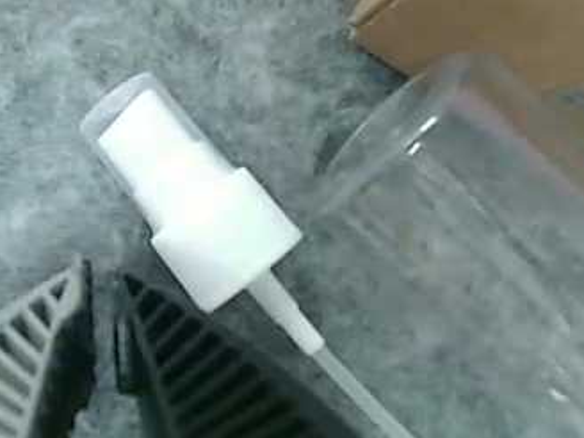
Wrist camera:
- distance between pixel (x=250, y=93) and the long dip tube located at (x=399, y=435) (centimeters): 7.0
- distance between pixel (x=542, y=15) and pixel (x=203, y=351) (centimeters): 7.2
- distance between pixel (x=205, y=216) and pixel (x=15, y=367) (centimeters): 4.4
